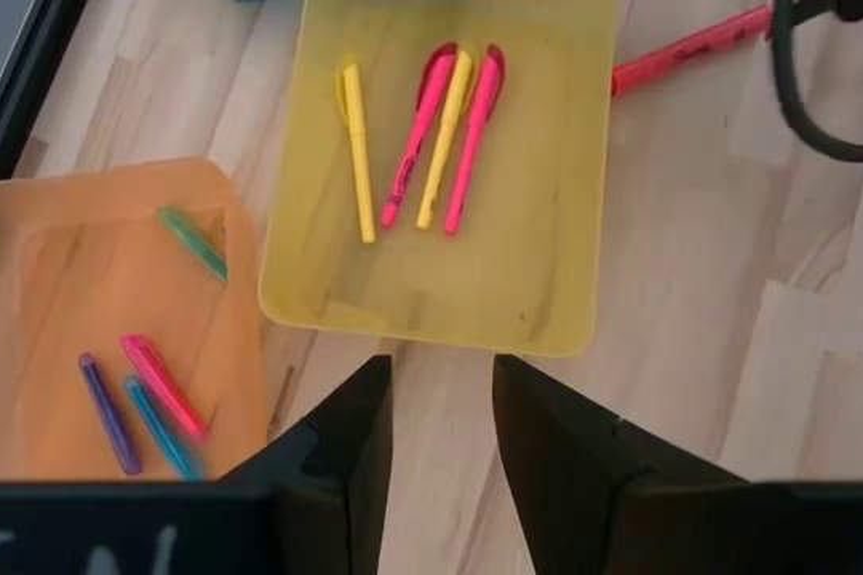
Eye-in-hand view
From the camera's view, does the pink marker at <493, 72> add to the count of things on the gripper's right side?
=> yes
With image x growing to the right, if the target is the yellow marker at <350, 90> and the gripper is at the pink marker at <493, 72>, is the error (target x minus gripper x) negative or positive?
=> negative
